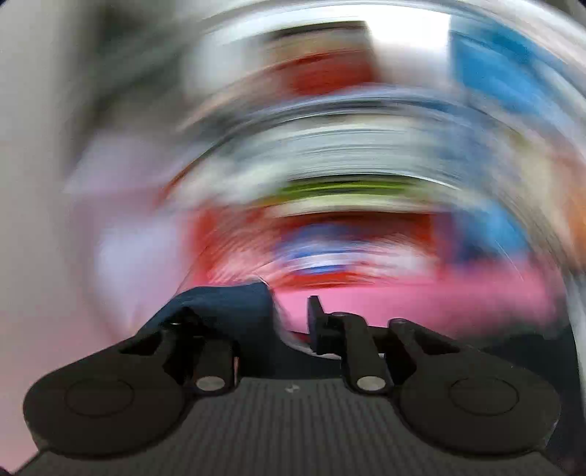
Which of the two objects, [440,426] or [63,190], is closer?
[440,426]

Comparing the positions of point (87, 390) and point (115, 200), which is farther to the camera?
point (115, 200)

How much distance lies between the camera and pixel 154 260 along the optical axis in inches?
12.45

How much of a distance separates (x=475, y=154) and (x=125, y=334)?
50.9cm

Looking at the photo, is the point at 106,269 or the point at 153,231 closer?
the point at 106,269

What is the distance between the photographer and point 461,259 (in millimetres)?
346

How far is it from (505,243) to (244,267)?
15.61 inches

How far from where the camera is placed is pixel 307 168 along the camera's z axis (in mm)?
282

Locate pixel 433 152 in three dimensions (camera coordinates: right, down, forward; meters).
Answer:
(0.146, -0.089, 0.247)

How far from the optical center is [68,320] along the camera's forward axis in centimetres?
17.8

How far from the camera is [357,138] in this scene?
0.26m

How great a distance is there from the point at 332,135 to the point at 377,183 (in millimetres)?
68

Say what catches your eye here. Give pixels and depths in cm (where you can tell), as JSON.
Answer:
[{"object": "pink cloth", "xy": [421, 297], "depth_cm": 31.3}, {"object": "navy sleeve", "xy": [227, 304]}]

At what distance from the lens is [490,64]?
0.27m

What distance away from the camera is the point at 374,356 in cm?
7.3

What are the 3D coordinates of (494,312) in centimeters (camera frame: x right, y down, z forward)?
(24.1, 8.6, 25.3)

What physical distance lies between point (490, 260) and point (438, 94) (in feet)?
0.82

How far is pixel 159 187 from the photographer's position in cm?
33.1
